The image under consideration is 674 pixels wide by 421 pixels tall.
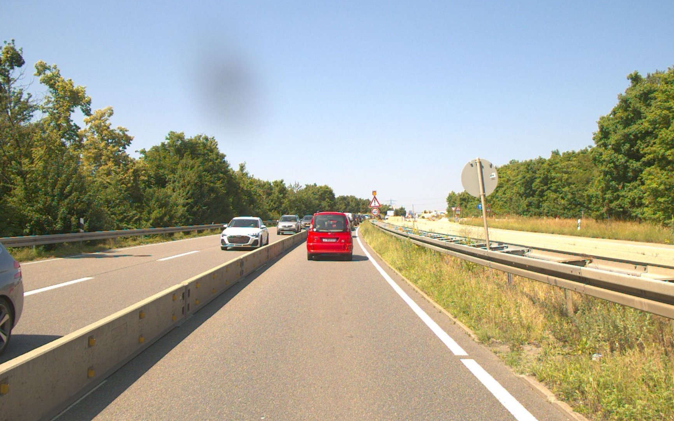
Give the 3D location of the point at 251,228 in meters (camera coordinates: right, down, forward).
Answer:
(-3.99, 0.80, 29.31)

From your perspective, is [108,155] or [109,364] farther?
[108,155]

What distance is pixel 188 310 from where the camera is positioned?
9.13 metres

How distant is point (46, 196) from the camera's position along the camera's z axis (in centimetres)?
3173

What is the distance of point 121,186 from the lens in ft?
147

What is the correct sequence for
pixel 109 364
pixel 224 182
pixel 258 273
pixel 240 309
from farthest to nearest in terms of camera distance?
pixel 224 182 → pixel 258 273 → pixel 240 309 → pixel 109 364

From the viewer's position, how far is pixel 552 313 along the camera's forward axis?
810 centimetres

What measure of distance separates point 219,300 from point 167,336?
2.90 metres

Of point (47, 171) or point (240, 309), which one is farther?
point (47, 171)

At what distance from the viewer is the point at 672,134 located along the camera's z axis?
3568 centimetres

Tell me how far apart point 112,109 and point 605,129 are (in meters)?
37.3

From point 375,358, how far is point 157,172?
50486 mm

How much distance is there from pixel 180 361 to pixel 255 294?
5.76 meters

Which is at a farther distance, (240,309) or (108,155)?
(108,155)

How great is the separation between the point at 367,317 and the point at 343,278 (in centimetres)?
601

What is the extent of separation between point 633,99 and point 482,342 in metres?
43.1

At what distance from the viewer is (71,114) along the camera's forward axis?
35.6 m

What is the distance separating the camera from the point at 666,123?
3797 cm

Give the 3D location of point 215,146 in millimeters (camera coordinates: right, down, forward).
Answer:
(-12280, -6127, 63212)

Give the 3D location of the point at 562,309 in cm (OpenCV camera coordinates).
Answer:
(312, 130, 864)

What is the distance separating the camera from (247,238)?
28.6 metres

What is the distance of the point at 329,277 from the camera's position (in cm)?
1592

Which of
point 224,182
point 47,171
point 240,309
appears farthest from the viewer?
point 224,182
